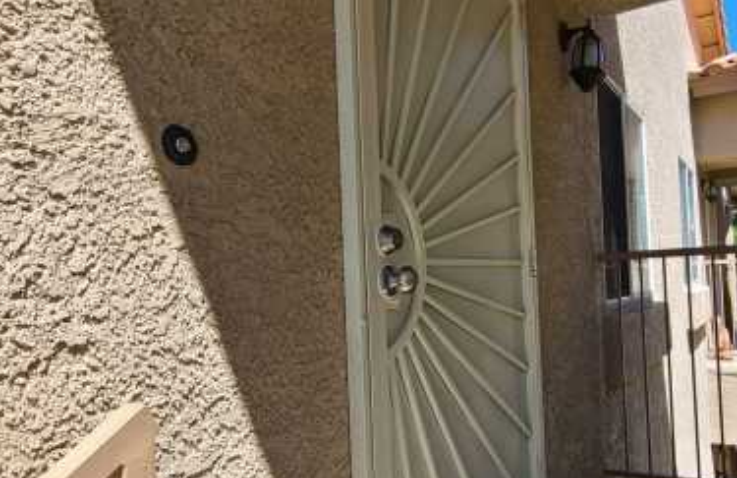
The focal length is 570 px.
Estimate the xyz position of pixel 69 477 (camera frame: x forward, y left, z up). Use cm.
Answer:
(80, 38, -31)

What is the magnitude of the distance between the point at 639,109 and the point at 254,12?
4088 mm

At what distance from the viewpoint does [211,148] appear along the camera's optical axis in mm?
1140

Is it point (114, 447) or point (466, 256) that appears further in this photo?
point (466, 256)

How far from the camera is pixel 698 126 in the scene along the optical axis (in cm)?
632

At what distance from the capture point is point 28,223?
0.89m

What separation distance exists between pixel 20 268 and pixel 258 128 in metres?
0.51

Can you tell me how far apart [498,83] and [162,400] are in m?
1.71

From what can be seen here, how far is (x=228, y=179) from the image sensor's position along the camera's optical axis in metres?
1.16

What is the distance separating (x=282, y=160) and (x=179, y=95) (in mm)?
247

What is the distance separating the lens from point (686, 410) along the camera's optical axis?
5258mm

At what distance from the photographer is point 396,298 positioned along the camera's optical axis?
5.04ft

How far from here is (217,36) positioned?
118cm

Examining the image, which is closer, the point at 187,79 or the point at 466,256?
the point at 187,79

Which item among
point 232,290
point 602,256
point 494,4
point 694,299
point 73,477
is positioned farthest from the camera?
point 694,299

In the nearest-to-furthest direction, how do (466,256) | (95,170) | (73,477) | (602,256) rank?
1. (73,477)
2. (95,170)
3. (466,256)
4. (602,256)

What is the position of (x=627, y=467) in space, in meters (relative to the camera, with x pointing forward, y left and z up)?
(3.03, -1.50, -1.32)

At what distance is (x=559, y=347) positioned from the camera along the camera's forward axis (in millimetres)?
2450

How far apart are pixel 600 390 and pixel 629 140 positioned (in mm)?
2217

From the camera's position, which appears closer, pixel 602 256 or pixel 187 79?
pixel 187 79

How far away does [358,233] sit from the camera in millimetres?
1411

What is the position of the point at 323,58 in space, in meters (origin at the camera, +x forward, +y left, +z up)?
(1.41, 0.09, 0.42)

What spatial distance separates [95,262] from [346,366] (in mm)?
615
